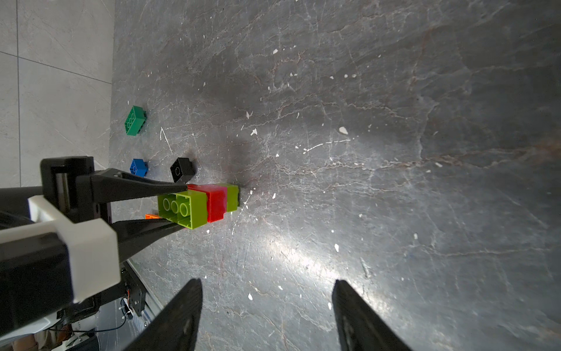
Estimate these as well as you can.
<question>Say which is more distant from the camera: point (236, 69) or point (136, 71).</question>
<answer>Point (136, 71).</answer>
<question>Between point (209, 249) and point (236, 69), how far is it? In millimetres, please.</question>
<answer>~256 mm.</answer>
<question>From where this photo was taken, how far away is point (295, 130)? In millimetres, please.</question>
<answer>~218 mm.</answer>
